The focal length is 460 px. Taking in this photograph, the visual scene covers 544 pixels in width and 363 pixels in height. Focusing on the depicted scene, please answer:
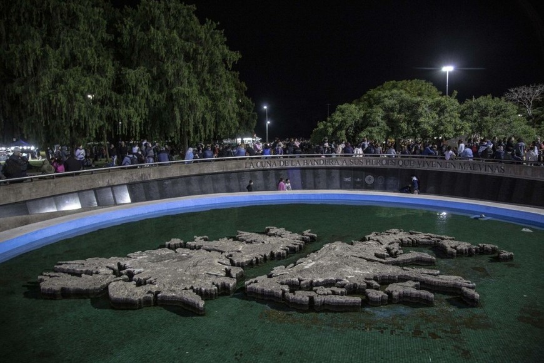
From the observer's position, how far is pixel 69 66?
69.9 feet

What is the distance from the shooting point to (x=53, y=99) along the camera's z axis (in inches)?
779

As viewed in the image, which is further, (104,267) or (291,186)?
(291,186)

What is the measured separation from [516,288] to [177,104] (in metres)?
19.2

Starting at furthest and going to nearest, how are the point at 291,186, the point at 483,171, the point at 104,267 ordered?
the point at 291,186, the point at 483,171, the point at 104,267

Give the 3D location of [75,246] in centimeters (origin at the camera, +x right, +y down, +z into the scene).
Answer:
(-574, 190, 1338)

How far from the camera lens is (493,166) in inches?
747

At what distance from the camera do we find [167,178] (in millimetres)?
20547

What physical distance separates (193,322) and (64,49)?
17070 mm

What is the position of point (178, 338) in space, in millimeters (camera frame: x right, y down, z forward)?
(-1511, 2542, 7387)

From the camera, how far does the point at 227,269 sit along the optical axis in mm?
10453

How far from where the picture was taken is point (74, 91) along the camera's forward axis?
66.9 feet

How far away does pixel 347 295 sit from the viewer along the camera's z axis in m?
9.02

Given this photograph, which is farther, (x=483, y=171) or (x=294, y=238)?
(x=483, y=171)

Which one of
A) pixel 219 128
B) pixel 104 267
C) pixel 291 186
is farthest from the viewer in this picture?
pixel 219 128

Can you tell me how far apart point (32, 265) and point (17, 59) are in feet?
37.6

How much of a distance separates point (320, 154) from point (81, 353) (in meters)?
17.3

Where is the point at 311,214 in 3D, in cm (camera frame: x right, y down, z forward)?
(150, 129, 1759)

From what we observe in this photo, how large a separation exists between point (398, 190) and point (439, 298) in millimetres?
13890

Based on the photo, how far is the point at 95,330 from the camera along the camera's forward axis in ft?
25.4

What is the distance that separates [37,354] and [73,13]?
18665 millimetres

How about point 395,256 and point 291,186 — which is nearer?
point 395,256

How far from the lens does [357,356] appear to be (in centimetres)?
672
